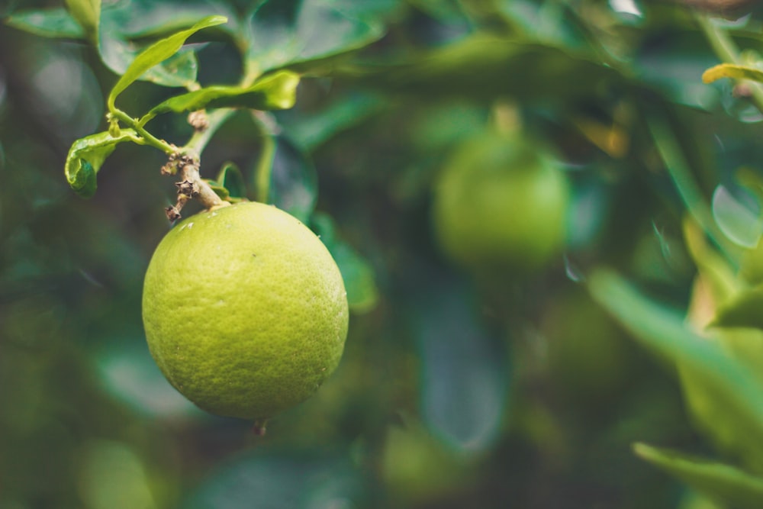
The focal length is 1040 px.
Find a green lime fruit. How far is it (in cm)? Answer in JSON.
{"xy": [245, 310], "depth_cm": 24.6}
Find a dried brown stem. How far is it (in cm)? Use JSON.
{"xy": [189, 185], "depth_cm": 25.2}
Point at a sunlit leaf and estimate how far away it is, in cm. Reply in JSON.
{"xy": [237, 97], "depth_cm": 25.9}
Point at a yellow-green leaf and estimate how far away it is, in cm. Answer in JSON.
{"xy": [159, 56], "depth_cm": 24.5}
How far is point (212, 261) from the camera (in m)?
0.247
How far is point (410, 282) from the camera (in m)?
0.488
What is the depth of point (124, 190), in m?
0.552
